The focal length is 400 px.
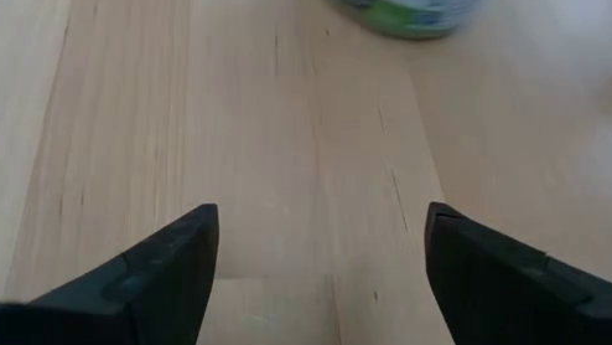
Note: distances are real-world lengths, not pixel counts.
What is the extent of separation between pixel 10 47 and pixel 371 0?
14.9cm

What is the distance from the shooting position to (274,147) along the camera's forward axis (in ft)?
0.50

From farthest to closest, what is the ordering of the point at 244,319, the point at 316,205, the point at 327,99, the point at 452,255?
1. the point at 327,99
2. the point at 316,205
3. the point at 244,319
4. the point at 452,255

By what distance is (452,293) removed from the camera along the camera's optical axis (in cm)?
9.5

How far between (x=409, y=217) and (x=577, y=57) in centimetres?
14.6

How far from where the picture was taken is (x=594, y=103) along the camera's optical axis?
0.665 feet

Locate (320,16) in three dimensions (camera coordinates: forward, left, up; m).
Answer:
(0.189, -0.007, 0.074)

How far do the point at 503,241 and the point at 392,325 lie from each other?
0.200 feet

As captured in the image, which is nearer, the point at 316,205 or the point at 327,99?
the point at 316,205

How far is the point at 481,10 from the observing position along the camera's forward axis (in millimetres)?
218

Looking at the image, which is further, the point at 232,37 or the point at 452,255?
the point at 232,37

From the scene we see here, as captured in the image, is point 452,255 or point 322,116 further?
point 322,116

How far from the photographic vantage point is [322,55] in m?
0.18

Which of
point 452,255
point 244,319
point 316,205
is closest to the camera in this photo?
point 452,255

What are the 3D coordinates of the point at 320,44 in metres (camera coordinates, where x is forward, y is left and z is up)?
(0.181, -0.006, 0.058)

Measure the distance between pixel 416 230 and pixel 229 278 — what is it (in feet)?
0.23

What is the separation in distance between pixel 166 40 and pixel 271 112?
0.178 ft

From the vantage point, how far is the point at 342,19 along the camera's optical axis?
0.19 m

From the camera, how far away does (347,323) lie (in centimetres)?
12.8

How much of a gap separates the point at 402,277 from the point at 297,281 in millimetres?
36

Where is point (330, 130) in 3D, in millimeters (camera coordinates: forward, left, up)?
(160, -9, 17)

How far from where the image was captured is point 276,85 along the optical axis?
16.5 centimetres

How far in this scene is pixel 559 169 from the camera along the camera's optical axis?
0.584ft
